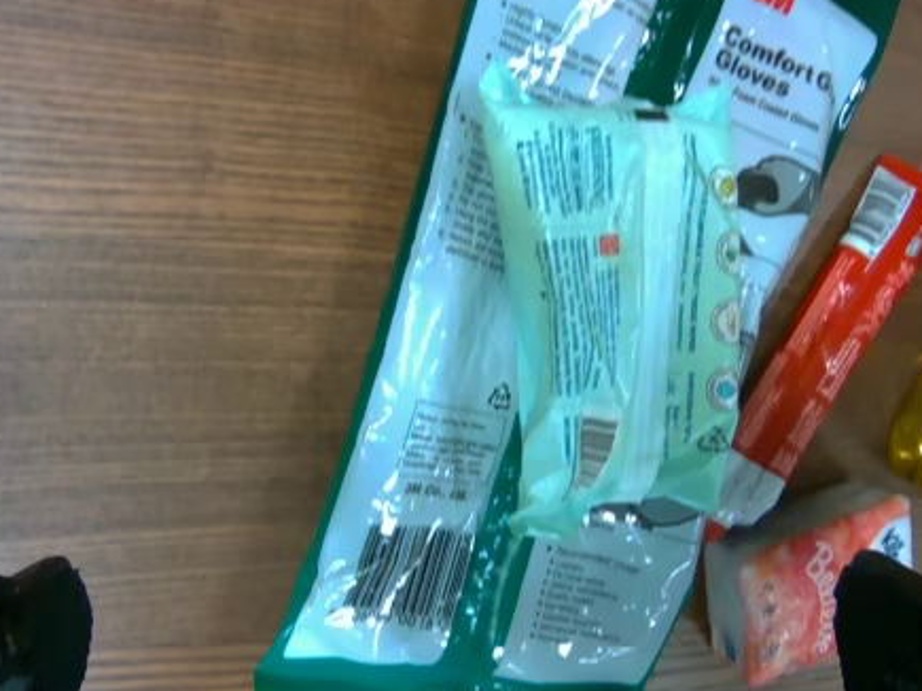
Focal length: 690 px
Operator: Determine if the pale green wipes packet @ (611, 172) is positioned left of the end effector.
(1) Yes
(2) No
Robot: 2
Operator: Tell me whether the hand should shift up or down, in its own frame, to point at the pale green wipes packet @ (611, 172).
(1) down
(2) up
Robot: 2
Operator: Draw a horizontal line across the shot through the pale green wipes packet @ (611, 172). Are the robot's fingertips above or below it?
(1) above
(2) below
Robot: 2
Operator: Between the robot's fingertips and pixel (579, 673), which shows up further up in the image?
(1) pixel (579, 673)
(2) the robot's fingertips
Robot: 2
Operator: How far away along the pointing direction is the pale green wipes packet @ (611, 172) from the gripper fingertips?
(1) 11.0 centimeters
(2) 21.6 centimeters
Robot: 1
